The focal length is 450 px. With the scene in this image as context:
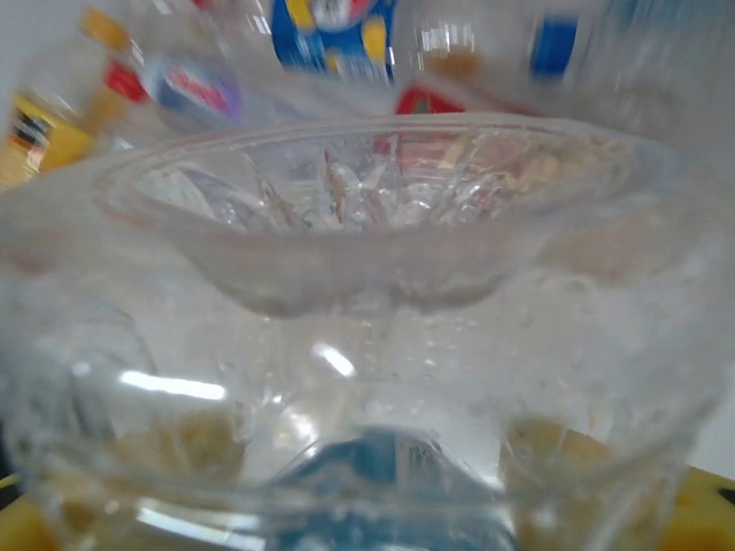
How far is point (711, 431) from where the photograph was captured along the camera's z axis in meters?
0.246

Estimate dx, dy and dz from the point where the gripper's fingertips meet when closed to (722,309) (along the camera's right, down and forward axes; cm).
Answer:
(13.7, -2.1, 7.9)

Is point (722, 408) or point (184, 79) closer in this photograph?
point (722, 408)

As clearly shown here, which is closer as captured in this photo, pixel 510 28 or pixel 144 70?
pixel 510 28

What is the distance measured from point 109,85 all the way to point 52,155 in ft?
0.217

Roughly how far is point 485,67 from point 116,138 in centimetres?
25.3

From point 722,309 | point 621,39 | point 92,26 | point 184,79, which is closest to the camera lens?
point 722,309

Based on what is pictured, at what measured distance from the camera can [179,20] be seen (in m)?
0.308

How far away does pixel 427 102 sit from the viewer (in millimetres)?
234

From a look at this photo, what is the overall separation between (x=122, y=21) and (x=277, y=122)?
15.6 centimetres

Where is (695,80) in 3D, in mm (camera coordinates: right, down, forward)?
(179, -106, 243)

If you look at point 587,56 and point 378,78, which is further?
point 378,78

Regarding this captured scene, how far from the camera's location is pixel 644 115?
0.245 meters

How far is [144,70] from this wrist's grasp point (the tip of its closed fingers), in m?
0.325

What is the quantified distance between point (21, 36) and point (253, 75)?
0.841 ft

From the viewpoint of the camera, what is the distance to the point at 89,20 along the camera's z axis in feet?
1.070

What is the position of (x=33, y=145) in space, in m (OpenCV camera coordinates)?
(-0.238, -0.094, 0.321)

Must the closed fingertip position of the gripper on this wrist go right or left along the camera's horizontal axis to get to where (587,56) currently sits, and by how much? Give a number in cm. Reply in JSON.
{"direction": "right", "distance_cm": 12.0}

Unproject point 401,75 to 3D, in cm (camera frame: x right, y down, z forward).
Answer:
(2.1, -11.9, 26.6)

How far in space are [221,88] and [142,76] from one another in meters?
0.079

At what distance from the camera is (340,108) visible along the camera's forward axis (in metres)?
0.312

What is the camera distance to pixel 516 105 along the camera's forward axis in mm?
264

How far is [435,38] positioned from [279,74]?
110 millimetres

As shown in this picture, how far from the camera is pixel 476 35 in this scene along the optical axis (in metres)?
0.252

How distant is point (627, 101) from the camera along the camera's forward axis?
0.804 ft

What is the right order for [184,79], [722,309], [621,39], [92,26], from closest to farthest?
1. [722,309]
2. [621,39]
3. [184,79]
4. [92,26]

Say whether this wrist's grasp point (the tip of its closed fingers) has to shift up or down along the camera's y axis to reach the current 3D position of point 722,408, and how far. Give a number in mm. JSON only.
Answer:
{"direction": "down", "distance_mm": 39}
